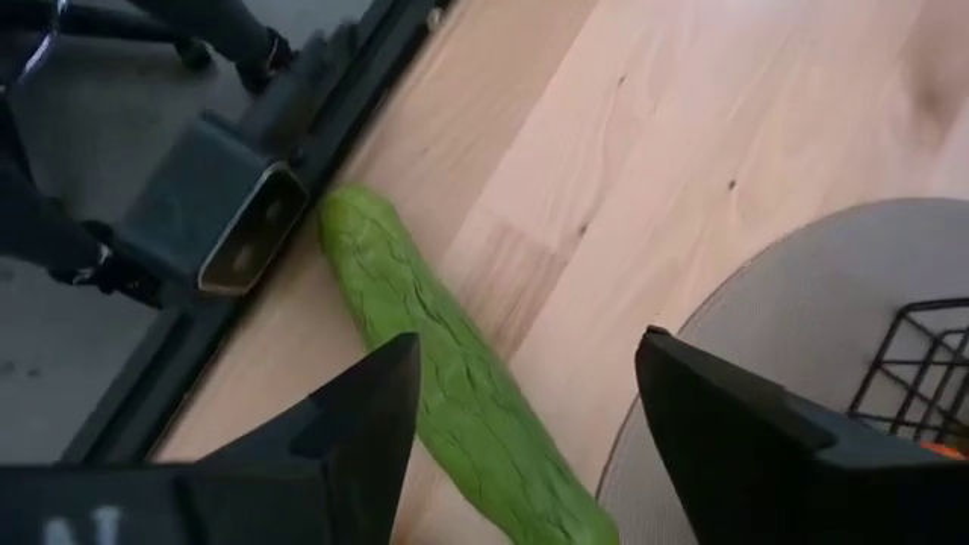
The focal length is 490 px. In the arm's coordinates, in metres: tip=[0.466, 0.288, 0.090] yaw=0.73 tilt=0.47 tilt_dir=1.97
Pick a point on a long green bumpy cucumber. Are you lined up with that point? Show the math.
Long green bumpy cucumber: pixel (439, 385)
Where the gripper would land: (491, 340)
Gap right in the image ≈ -0.018 m
Gap up in the image ≈ -0.014 m
Image right, in the arm's axes = (cos(yaw), sin(yaw)) = (cos(0.73), sin(0.73)) = (0.745, 0.667)
Image up, in the arm's axes = (-sin(yaw), cos(yaw)) = (-0.667, 0.745)
Move = gap right × image right + gap up × image up = -0.018 × (0.745, 0.667) + (-0.014) × (-0.667, 0.745) = (-0.004, -0.022) m
Target = tip + move = (0.466, 0.288) + (-0.004, -0.022) = (0.462, 0.266) m
Distance to move = √((-0.004)² + (-0.022)²) = 0.022 m
Lined up (within 0.02 m)? 0.022 ≥ 0.02, so no
